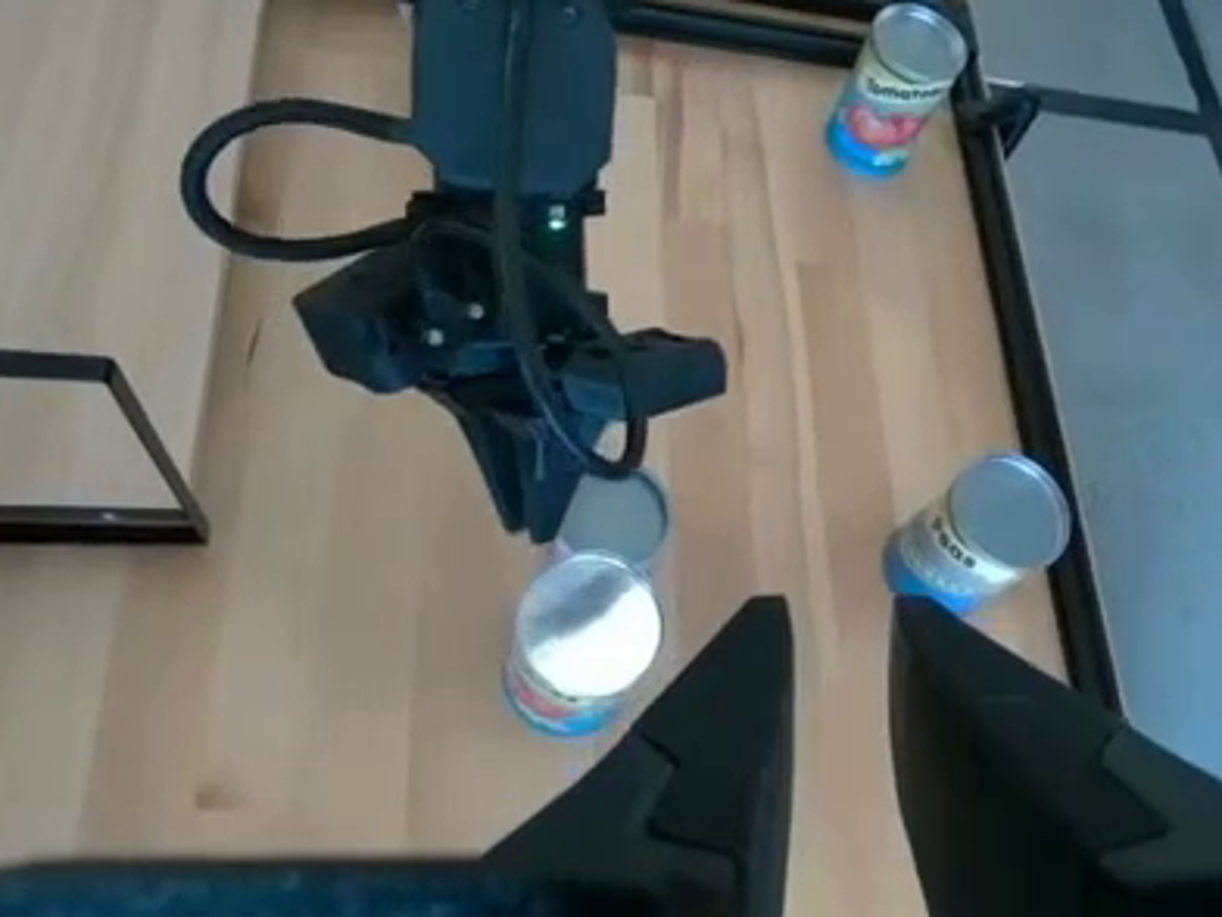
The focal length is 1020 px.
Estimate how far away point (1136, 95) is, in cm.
224.6
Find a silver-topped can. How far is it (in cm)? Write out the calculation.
Location: (983, 538)
Opposite edges: (940, 496), (1014, 581)
Size in the image = sqrt((1014 - 940)^2 + (581 - 496)^2) = 113 px
Real size: about 5.8 cm
Distance from the camera = focal length * real size / size in the image = 1020 * 5.8 / 113 = 52.4 cm
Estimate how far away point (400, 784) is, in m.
0.499
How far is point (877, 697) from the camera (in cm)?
58.3
